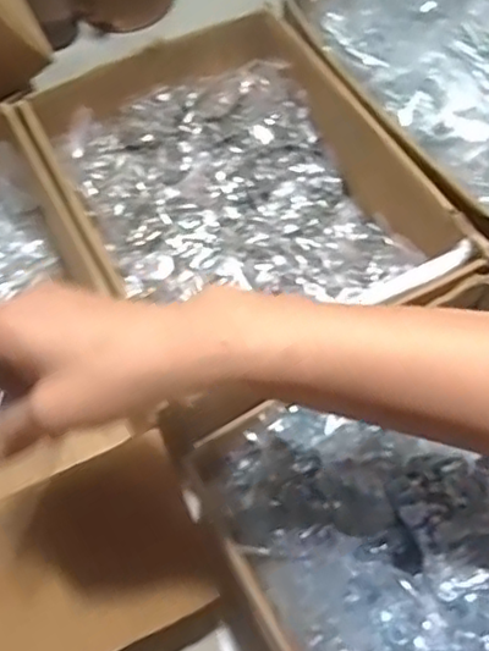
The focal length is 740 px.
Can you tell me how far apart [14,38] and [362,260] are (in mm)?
341

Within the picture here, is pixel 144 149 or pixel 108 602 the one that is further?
pixel 144 149

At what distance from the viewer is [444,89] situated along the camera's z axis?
63.0cm

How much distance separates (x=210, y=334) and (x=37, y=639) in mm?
248

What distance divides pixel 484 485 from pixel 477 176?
0.944 feet

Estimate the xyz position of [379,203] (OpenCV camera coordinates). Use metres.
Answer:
(0.112, -0.103, 0.630)

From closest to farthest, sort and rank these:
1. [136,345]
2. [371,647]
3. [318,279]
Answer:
[136,345] → [371,647] → [318,279]

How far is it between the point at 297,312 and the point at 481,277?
236 millimetres

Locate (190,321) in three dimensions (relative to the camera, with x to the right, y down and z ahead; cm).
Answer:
(-2.4, -0.2, 32.5)

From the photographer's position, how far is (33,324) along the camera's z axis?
334mm

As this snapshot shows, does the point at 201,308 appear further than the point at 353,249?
No

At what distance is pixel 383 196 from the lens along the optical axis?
61.7 centimetres

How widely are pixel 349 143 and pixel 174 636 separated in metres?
0.40

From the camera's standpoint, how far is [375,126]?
1.921ft

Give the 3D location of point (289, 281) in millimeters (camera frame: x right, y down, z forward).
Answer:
(38, -38, 641)

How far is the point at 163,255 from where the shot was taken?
64.5cm

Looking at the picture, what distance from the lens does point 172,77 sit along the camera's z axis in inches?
25.93

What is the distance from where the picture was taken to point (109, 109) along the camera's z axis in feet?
2.15

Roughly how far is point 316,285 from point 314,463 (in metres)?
0.22

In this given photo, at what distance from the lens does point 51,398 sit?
1.074ft

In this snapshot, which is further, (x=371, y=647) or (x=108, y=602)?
(x=108, y=602)

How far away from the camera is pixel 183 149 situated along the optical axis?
656 mm

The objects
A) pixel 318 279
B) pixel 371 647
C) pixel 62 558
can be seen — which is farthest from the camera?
pixel 318 279
